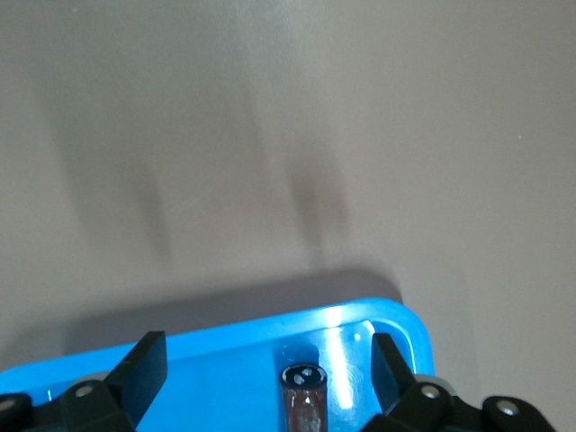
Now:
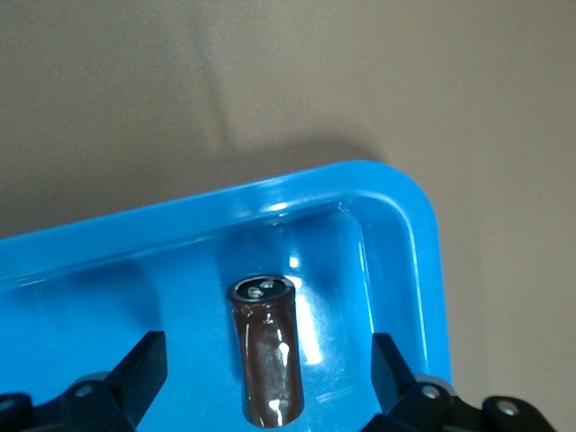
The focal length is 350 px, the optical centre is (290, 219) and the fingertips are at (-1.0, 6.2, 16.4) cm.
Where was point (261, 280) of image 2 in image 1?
[303, 367]
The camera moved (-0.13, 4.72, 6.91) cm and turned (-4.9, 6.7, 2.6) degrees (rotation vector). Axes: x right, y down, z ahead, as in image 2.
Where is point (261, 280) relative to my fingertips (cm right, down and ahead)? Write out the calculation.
In image 1: (303, 367)
Lens distortion: small
Without the rotation = (303, 367) rotated by (4.9, -6.7, -2.6) degrees = (268, 333)
Parallax in y = 333 − 280 = 53 px
Pixels from centre = 333 − 219 = 114 px
Depth = (focal length × move down − pixels from centre × move ahead) / parallax = (350 × 4.72 − 114 × 6.91) / 53 = (1652 − 787.74) / 53 = 864.26 / 53 = 16.3 cm
Right of the camera = (x − centre x) × depth / focal length = (261 − 290) × 16.3 / 350 = -1.4 cm
Down from the camera = (y − centre y) × depth / focal length = (280 − 219) × 16.3 / 350 = 2.8 cm
Offset = (right, down, depth) − fingertips = (-1.4, 2.8, 16.3) − (-1.0, 6.2, 16.4) = (-0.4, -3.4, -0.1) cm
Would closing now pinch that exact spot? no
